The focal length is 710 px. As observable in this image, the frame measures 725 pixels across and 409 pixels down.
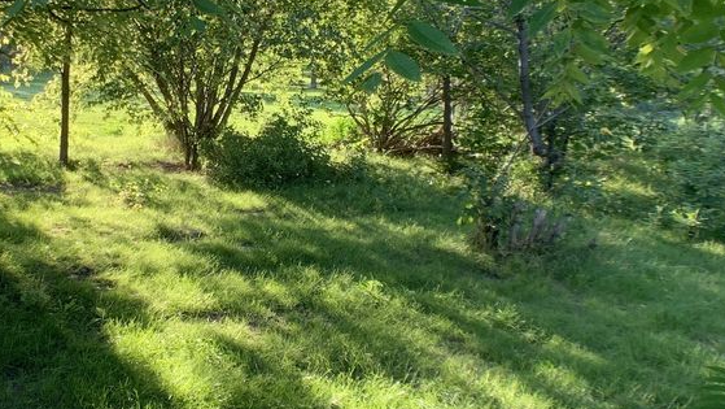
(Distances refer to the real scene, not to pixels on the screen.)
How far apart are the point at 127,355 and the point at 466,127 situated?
581cm

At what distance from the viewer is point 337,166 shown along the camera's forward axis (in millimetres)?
13414

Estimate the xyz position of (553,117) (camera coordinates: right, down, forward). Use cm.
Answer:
(193, -98, 834)

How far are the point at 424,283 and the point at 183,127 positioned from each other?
24.2 feet

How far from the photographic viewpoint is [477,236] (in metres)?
9.51

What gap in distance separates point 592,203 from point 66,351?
5.82m

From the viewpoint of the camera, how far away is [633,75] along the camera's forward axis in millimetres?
8274

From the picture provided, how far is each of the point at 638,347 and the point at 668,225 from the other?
551 centimetres

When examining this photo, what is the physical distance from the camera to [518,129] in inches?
359

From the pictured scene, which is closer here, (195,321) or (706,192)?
(195,321)

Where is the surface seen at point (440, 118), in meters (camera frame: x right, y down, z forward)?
(1.44, -1.79, 15.22)

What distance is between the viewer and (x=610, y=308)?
25.9ft

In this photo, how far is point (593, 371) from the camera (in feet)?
20.6

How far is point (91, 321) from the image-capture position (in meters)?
6.04

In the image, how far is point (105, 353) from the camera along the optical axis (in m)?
5.45

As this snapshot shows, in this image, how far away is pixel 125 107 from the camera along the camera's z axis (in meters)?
13.7

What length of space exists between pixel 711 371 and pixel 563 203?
4336 millimetres

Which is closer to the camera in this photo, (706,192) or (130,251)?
(130,251)

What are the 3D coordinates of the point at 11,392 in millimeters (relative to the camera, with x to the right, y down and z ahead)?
(-2466, 1346, 4726)

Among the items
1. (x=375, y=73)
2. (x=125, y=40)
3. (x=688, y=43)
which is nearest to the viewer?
(x=375, y=73)

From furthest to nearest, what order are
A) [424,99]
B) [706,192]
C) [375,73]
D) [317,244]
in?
[424,99] → [706,192] → [317,244] → [375,73]

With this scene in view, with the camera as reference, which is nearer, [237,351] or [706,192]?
[237,351]

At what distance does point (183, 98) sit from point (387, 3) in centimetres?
732
